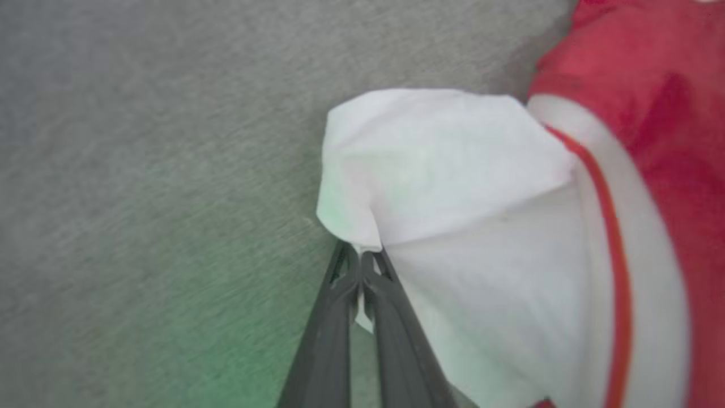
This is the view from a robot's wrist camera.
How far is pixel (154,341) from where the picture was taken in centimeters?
10.4 cm.

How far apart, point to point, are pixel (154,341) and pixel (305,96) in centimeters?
11.2 cm.

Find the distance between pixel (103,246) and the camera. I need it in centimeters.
10.4 cm.

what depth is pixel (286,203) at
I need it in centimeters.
10.9 cm.

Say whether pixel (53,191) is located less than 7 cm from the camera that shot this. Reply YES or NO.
NO.

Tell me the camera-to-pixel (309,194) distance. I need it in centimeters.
11.0 cm.

